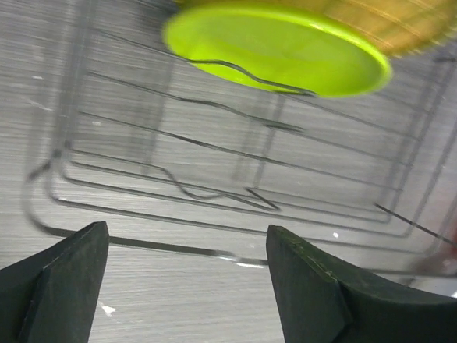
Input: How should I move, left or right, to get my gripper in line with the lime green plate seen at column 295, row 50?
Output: Right
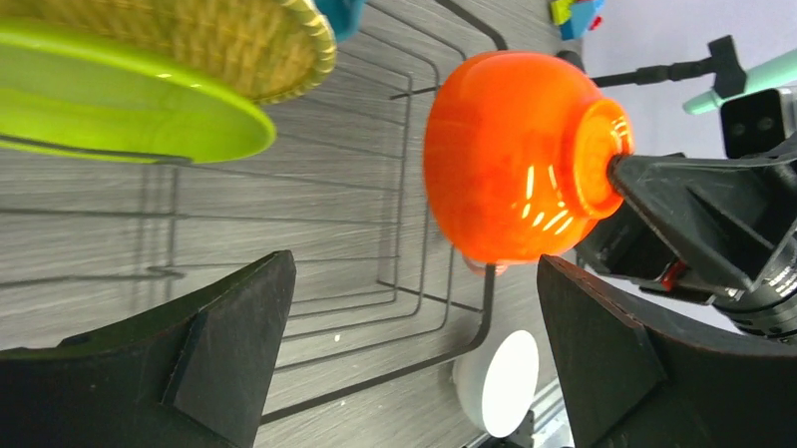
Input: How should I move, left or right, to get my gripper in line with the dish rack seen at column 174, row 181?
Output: Left
